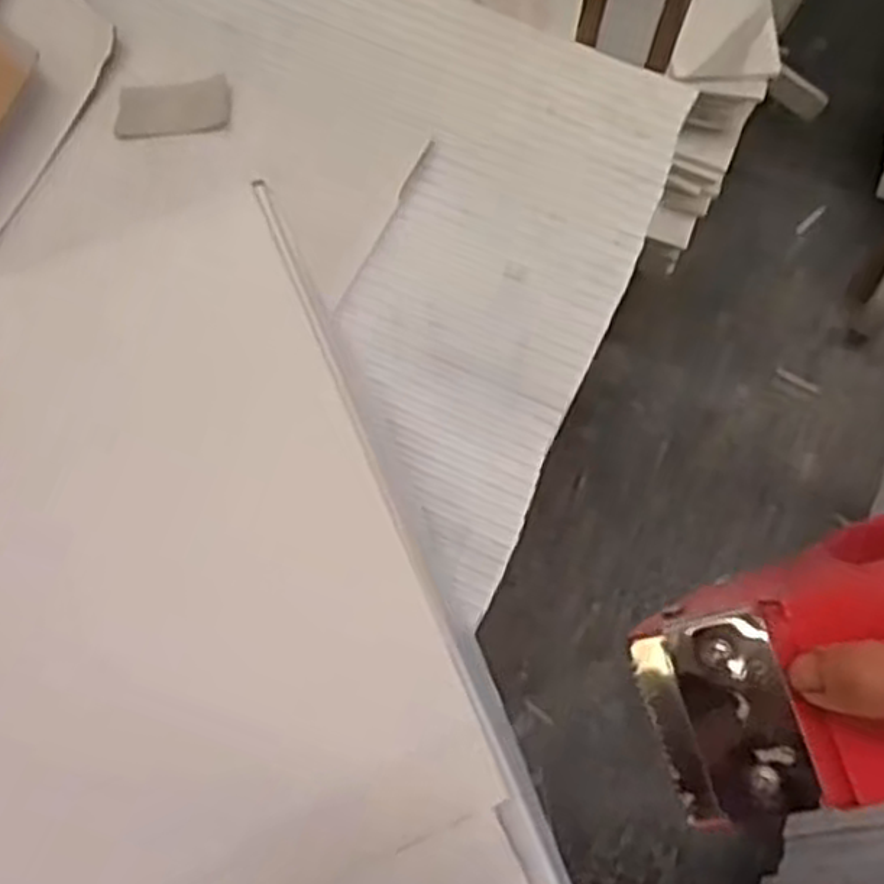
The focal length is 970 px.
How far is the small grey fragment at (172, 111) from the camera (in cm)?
63.4
